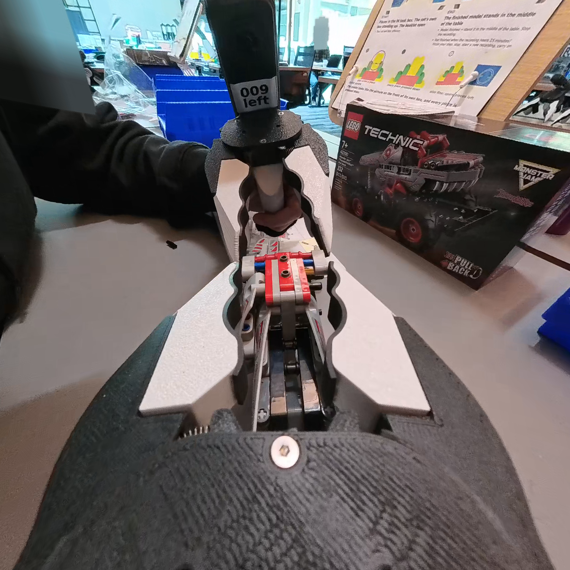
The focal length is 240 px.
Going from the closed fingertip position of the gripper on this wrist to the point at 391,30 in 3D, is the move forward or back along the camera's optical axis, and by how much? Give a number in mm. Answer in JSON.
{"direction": "forward", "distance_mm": 266}

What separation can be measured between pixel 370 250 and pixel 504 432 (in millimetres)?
221

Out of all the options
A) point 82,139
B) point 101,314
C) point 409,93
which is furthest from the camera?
point 409,93

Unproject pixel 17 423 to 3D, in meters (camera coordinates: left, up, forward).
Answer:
(0.179, -0.093, 0.160)

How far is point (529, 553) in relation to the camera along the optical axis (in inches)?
1.60

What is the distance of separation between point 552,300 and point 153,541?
1.293 feet

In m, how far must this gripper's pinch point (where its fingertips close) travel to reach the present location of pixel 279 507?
0.123

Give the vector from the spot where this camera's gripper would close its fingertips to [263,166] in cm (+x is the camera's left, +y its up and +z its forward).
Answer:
(2.0, 9.5, 6.9)

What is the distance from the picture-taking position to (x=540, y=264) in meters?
0.315

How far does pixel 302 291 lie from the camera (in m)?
0.131

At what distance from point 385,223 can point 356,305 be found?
29.1cm

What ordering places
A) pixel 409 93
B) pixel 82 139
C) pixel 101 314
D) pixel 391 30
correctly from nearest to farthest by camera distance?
1. pixel 101 314
2. pixel 82 139
3. pixel 409 93
4. pixel 391 30

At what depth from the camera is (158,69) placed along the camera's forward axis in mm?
1312

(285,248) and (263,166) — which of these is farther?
(285,248)

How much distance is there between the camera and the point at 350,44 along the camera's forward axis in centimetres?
399.4

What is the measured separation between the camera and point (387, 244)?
0.337 meters

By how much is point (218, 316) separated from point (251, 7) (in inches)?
7.64

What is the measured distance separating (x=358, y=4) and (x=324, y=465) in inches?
242.64

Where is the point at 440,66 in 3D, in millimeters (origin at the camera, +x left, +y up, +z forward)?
(-233, 327, 358)

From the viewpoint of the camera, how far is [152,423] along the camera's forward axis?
0.190 ft

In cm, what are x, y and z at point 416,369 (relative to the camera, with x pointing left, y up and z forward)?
(-3.9, -2.5, 7.2)

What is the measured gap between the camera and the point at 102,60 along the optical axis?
2533 millimetres

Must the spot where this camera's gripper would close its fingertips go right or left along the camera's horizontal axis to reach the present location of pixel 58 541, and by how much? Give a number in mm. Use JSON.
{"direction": "left", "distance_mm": 39}

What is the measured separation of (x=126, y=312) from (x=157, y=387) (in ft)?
0.665

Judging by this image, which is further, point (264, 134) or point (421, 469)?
point (264, 134)

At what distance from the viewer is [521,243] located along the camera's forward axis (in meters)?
0.241

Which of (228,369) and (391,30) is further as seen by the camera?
(391,30)
